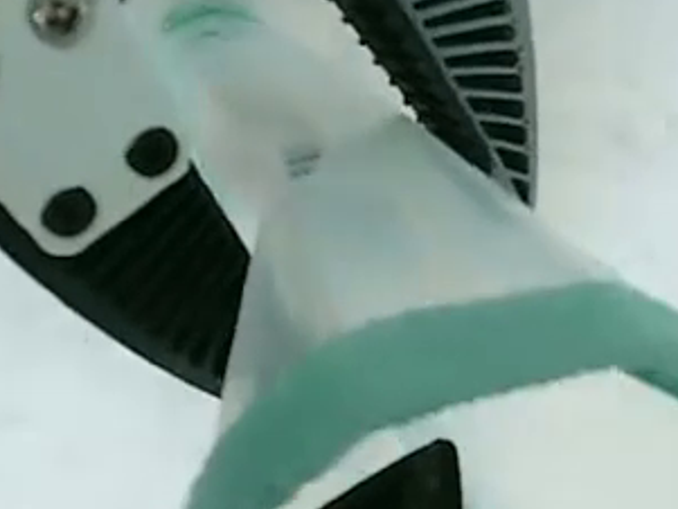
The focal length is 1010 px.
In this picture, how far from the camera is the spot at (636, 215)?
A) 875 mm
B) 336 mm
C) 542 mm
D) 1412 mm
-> B
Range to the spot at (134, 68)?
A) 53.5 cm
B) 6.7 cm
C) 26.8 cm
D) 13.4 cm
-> D
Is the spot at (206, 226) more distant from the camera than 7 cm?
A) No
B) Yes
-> B
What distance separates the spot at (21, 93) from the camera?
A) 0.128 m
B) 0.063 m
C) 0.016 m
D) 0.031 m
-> A
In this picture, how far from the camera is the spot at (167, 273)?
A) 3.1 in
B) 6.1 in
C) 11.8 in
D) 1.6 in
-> B
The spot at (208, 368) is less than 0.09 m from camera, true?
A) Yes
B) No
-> B
